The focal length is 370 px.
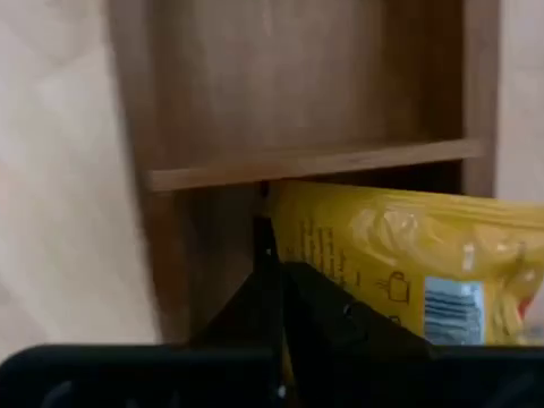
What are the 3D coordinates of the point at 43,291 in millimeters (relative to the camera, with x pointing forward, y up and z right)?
(125, -32, -82)

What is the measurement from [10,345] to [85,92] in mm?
96

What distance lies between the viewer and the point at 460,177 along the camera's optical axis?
0.111 m

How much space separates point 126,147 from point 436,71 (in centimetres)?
10.5

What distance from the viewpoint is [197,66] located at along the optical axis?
115 mm

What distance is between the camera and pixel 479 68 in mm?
117

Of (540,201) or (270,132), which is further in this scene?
(540,201)

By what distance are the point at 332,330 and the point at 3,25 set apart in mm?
130

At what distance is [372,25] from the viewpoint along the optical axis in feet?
0.400

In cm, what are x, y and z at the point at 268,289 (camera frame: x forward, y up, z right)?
(8.0, -1.9, -0.1)

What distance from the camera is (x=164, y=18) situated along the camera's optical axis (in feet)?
0.368

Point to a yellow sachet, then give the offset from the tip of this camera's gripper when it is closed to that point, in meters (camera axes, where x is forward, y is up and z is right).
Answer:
[414,266], offset (-0.028, 0.005, 0.028)

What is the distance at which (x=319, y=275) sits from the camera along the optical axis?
0.291 ft

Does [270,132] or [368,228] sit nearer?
[368,228]

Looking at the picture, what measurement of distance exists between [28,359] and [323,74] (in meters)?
0.113

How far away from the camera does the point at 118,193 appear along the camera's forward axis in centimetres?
12.2

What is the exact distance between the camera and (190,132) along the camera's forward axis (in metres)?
0.117

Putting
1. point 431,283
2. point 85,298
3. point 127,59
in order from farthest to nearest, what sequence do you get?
1. point 85,298
2. point 127,59
3. point 431,283
